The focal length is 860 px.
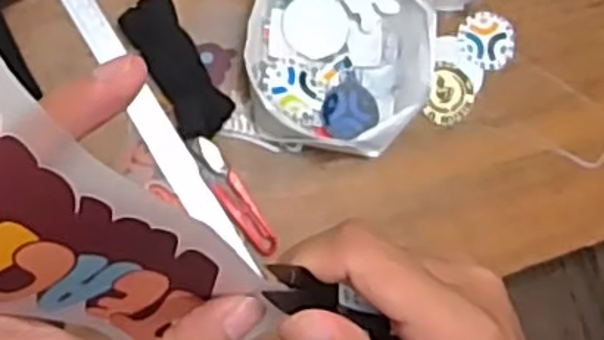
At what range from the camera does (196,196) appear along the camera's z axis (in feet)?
2.471

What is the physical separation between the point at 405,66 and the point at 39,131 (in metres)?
0.611

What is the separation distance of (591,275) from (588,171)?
0.902m

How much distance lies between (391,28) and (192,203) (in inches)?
9.48

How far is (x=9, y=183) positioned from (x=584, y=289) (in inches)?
62.76

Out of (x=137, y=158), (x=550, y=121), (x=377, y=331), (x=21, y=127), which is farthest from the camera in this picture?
(x=550, y=121)

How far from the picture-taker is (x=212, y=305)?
249 mm

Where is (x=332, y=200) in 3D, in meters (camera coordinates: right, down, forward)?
(0.027, 0.028, 0.771)

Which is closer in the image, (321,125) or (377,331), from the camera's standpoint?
(377,331)

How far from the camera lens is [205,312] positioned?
0.248 m

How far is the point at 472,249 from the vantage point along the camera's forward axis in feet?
2.631

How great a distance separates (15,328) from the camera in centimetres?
23.5

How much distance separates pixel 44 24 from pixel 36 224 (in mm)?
568

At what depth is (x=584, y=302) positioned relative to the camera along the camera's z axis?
1656 millimetres

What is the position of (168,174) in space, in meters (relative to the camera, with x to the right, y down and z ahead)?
(-0.118, 0.004, 0.753)

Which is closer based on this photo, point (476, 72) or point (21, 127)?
point (21, 127)

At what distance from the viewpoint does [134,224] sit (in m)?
0.215

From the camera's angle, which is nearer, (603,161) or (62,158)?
(62,158)

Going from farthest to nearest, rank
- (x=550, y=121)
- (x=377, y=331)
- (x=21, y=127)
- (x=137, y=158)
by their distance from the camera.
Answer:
(x=550, y=121), (x=137, y=158), (x=377, y=331), (x=21, y=127)

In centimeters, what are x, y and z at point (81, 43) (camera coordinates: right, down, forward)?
(-19.3, -11.1, 74.0)

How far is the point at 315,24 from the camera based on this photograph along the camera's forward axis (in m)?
0.779

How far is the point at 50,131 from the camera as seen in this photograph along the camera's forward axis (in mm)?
196

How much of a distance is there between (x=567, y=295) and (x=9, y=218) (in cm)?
156.8
